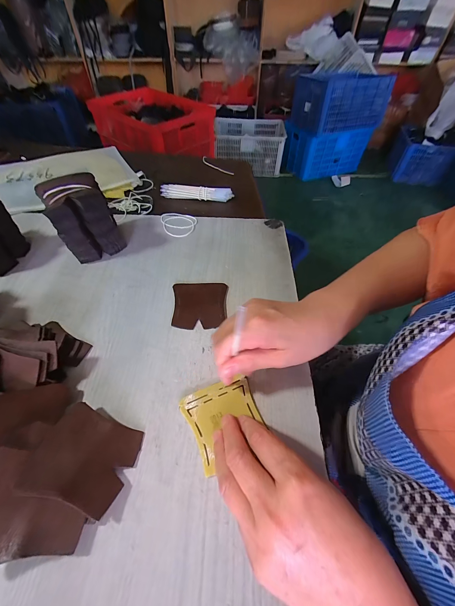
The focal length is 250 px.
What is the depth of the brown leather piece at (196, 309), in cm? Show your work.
Edge pixels: (174, 306), (226, 306)
Real size ~ 7.2 cm
Size in the image = 226 - 174 = 52 px
Distance = focal length * real size / size in the image = 250 * 7.2 / 52 = 34.6 cm
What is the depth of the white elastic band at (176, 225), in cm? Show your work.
Edge pixels: (160, 218), (196, 224)
Real size ~ 6.7 cm
Size in the image = sqrt((196 - 160)**2 + (224 - 218)**2) = 36 px
Distance = focal length * real size / size in the image = 250 * 6.7 / 36 = 46.5 cm
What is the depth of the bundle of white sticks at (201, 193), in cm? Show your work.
Edge pixels: (159, 190), (234, 196)
Real size ~ 15.1 cm
Size in the image = sqrt((234 - 159)**2 + (196 - 190)**2) = 75 px
Distance = focal length * real size / size in the image = 250 * 15.1 / 75 = 50.3 cm
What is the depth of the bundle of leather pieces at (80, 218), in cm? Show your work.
Edge pixels: (61, 176), (101, 259)
Real size ~ 14.0 cm
Size in the image = sqrt((101 - 61)**2 + (259 - 176)**2) = 92 px
Distance = focal length * real size / size in the image = 250 * 14.0 / 92 = 38.0 cm
